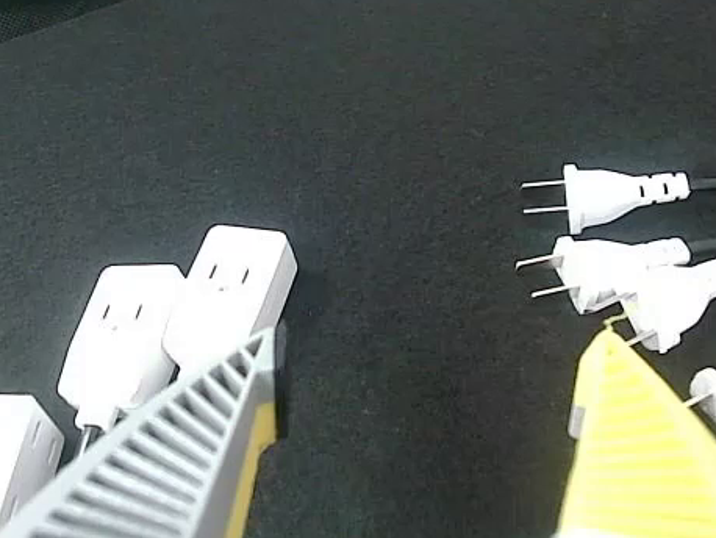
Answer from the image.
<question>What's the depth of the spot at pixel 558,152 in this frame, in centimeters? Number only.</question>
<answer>29.0</answer>
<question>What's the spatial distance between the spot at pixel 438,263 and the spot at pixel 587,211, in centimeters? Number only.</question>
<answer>5.5</answer>
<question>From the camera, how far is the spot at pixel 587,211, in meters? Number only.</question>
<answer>0.254</answer>
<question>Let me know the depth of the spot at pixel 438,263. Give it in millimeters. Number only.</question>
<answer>264</answer>
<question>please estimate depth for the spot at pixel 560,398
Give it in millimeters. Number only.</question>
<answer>223</answer>
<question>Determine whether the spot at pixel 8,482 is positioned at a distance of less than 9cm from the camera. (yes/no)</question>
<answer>no</answer>
